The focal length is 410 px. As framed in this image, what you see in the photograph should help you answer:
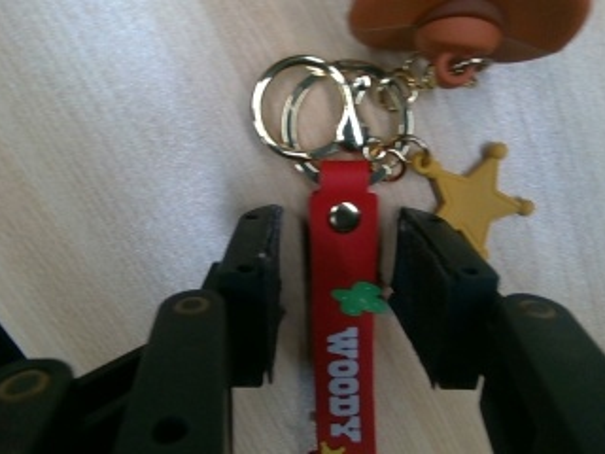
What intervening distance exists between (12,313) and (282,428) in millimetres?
84

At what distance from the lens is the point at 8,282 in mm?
112

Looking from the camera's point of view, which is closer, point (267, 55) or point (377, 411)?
point (267, 55)

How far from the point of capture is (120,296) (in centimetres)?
11.2

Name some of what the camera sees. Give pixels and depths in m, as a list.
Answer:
- yellow star charm (471, 193): 0.102 m

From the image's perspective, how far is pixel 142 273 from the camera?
0.110 meters

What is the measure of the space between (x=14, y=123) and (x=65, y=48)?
2.3 centimetres

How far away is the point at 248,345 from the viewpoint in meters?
0.075

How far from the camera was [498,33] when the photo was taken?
0.068 meters

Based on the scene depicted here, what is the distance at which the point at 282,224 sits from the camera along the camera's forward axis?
4.16 inches

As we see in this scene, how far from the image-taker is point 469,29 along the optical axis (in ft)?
0.218

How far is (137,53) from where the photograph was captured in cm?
9.6

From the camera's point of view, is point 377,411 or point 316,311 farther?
point 377,411

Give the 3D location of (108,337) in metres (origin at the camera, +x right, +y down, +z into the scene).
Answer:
(-0.055, 0.031, 0.116)

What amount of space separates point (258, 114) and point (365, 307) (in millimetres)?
51

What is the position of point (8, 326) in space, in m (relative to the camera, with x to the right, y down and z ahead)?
(-0.083, 0.028, 0.115)

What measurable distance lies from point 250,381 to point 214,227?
0.043 m
